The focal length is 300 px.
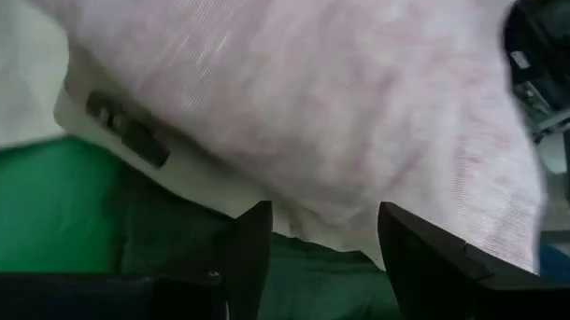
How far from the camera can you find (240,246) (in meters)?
0.070

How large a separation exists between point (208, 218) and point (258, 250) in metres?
0.079

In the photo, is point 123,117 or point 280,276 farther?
point 280,276

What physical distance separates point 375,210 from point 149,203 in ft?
0.343

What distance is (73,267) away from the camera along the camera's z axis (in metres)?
0.130

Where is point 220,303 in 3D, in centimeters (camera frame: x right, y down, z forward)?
(-1.2, 2.7, 5.5)

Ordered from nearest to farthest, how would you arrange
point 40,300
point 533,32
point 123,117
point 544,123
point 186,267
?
point 40,300, point 186,267, point 123,117, point 533,32, point 544,123

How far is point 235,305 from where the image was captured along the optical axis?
0.214ft

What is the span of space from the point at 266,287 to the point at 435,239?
111 millimetres

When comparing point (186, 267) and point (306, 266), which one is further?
point (306, 266)

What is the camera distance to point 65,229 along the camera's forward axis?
13.1cm

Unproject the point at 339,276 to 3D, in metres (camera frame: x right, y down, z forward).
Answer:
(0.034, 0.073, 0.187)

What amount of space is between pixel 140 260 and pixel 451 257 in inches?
5.00

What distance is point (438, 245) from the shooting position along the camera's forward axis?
0.070 metres

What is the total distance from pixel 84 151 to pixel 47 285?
0.410 feet

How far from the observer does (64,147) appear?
0.449 feet

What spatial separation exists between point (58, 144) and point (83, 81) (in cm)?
5.1

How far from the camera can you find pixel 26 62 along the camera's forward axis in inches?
5.13

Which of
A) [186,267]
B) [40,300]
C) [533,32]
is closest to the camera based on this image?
[40,300]

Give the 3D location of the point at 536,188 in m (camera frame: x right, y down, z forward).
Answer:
(0.133, 0.015, 0.156)

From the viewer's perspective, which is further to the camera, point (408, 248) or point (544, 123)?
point (544, 123)

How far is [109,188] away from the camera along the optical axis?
142mm

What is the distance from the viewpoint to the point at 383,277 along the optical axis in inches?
8.09
